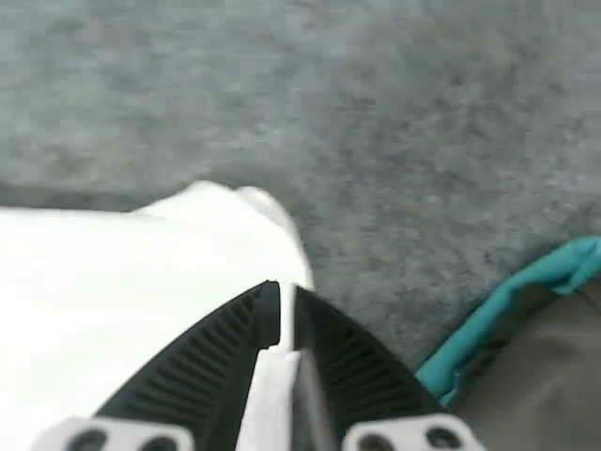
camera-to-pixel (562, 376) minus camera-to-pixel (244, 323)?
About 47 mm.
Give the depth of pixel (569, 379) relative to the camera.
About 157 mm.
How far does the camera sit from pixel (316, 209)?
About 166 mm.
